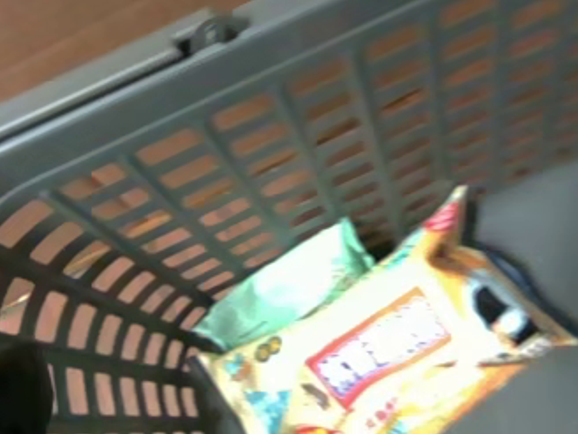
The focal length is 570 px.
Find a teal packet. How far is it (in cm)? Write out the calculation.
Pixel: (311, 276)
Edge pixels: (207, 338), (362, 243)
Span in pixels = √((362 - 207)² + (338 - 243)²) = 182 px
Physical span ≈ 11.9 cm
Depth = focal length × physical span / span in pixels = 570 × 11.9 / 182 = 37.3 cm
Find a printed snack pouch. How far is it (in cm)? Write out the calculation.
Pixel: (346, 387)
Edge pixels: (348, 290), (440, 433)
Span in pixels = √((440 - 348)² + (433 - 290)²) = 170 px
Physical span ≈ 10.6 cm
Depth = focal length × physical span / span in pixels = 570 × 10.6 / 170 = 35.5 cm
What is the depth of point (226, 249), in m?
0.319
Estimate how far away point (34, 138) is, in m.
0.194
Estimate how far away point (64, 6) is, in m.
0.323
